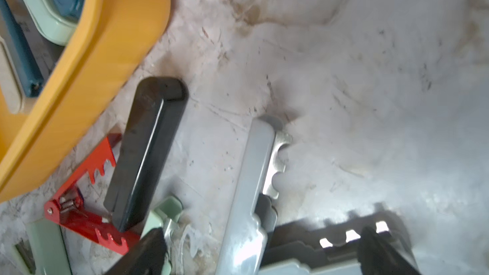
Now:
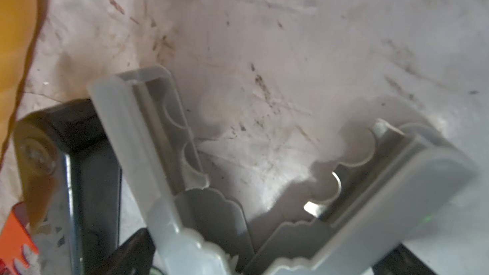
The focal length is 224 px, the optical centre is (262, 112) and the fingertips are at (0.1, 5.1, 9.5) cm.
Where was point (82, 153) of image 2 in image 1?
[168, 103]
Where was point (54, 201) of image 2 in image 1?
[143, 121]
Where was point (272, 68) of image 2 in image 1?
[277, 79]
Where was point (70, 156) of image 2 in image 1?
[164, 101]
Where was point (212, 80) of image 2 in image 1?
[244, 79]
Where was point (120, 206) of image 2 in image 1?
[170, 149]
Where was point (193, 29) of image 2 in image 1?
[241, 52]
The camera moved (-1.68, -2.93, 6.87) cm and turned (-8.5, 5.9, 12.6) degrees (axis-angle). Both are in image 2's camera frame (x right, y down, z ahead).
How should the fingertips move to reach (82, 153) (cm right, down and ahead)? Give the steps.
Match in image 1: (168, 103)
Lens distortion: small
Without the rotation = (168, 103) rotated by (8.5, -5.9, -12.6) degrees = (135, 93)
Shift in y = 93 − 153 = -60 px
Pixels from centre = 93 − 112 = -19 px
Depth = (focal length × move down − pixels from centre × move ahead) / shift = (224 × (-2.93) − (-19) × 6.87) / (-60) = (-656.32 − (-130.53)) / (-60) = -525.79 / (-60) = 8.8 cm
Right of the camera = (x − centre x) × depth / focal length = (82 − 262) × 8.8 / 224 = -7.1 cm
Down from the camera = (y − centre y) × depth / focal length = (153 − 112) × 8.8 / 224 = 1.6 cm
Offset = (right, down, depth) − fingertips = (-7.1, 1.6, 8.8) − (0.1, 5.1, 9.5) = (-7.2, -3.5, -0.7) cm
Between the fingers? no
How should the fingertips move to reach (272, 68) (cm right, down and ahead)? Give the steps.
Match in image 1: (277, 79)
Lens distortion: small
Without the rotation = (277, 79) rotated by (8.5, -5.9, -12.6) degrees = (243, 44)
Shift in x = 243 − 272 = -29 px
Pixels from centre = 243 − 262 = -19 px
Depth = (focal length × move right − pixels from centre × move ahead) / shift = (224 × (-1.68) − (-19) × 6.87) / (-29) = (-376.32 − (-130.53)) / (-29) = -245.79 / (-29) = 8.5 cm
Right of the camera = (x − centre x) × depth / focal length = (272 − 262) × 8.5 / 224 = 0.4 cm
Down from the camera = (y − centre y) × depth / focal length = (68 − 112) × 8.5 / 224 = -1.7 cm
Offset = (right, down, depth) − fingertips = (0.4, -1.7, 8.5) − (0.1, 5.1, 9.5) = (0.3, -6.8, -1.0) cm
Between the fingers? no
